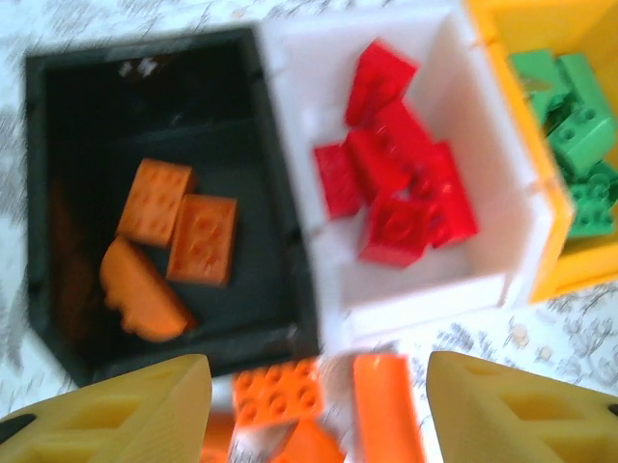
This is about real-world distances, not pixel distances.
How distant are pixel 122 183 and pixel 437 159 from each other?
207 millimetres

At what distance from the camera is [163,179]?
0.232 metres

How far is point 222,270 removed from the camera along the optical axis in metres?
0.217

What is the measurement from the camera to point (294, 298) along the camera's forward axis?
7.05 inches

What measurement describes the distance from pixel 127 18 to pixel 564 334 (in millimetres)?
393

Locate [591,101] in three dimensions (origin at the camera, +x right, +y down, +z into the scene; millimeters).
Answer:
(193, -90, 257)

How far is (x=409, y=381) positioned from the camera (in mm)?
212

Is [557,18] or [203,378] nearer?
[203,378]

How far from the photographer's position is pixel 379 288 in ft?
0.800

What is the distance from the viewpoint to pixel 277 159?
179 millimetres

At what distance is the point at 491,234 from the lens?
21.8cm

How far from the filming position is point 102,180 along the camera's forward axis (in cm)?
23.3

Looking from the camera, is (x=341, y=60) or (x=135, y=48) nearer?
(x=135, y=48)

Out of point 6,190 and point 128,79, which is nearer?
point 128,79

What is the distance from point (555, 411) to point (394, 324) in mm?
136

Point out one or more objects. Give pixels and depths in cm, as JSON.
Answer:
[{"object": "white bin", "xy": [483, 222], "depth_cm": 22.3}, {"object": "black bin", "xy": [242, 159], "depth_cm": 26.2}, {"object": "red legos", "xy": [406, 184], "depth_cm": 23.2}]

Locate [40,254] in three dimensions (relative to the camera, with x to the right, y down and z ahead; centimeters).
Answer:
(-11.7, 0.9, 16.0)

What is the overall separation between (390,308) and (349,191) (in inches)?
3.12
